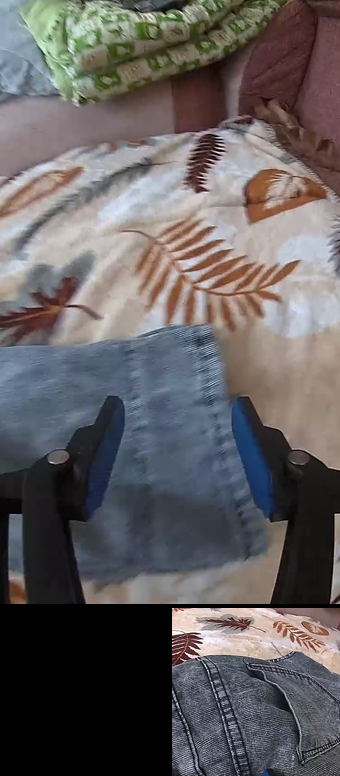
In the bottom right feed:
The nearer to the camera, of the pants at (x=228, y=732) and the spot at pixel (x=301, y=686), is the pants at (x=228, y=732).
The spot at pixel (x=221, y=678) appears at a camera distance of 14.1cm.
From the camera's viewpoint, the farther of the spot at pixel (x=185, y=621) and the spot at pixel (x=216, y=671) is the spot at pixel (x=185, y=621).
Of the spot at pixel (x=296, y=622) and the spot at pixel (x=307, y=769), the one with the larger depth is the spot at pixel (x=296, y=622).
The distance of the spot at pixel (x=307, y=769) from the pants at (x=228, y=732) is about 6.8cm.
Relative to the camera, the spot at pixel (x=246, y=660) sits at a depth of 19.1cm.
